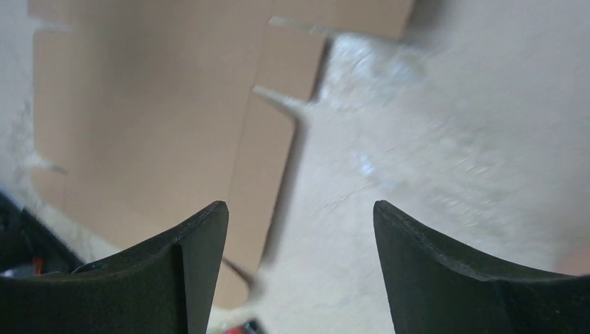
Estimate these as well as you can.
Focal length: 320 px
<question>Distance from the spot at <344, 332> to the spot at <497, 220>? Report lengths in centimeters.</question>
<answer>I'd say 17.4 cm.</answer>
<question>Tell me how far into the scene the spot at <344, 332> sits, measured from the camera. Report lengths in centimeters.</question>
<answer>Close to 30.3 cm.</answer>
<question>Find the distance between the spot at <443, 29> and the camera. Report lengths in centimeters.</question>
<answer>Close to 21.8 cm.</answer>
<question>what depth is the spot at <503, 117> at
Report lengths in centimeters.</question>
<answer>Roughly 21.3 cm from the viewpoint.</answer>
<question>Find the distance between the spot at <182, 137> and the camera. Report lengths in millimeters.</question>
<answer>Roughly 339 mm.</answer>
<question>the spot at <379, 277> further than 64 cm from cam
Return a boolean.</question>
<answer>false</answer>
